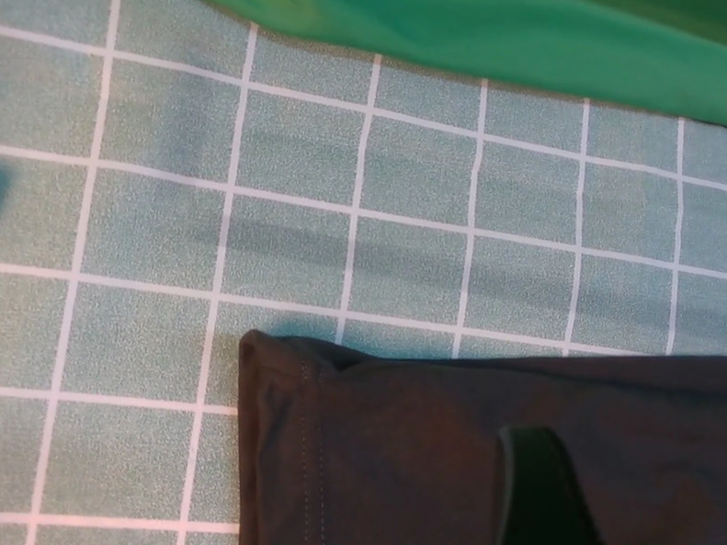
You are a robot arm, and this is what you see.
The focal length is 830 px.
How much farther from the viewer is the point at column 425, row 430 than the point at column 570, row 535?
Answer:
Approximately 22.2 centimetres
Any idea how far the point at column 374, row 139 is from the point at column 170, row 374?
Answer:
Approximately 11.4 centimetres
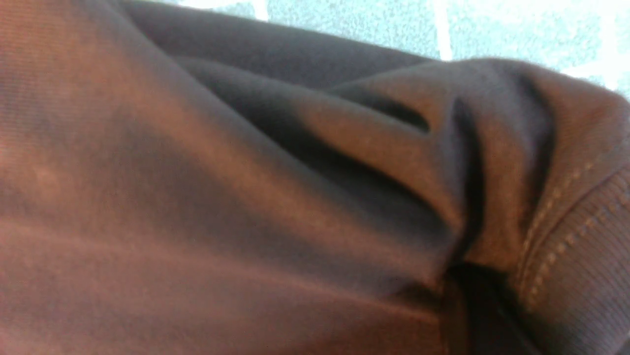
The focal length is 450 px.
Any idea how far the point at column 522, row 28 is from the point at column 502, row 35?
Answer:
Approximately 0.6 centimetres
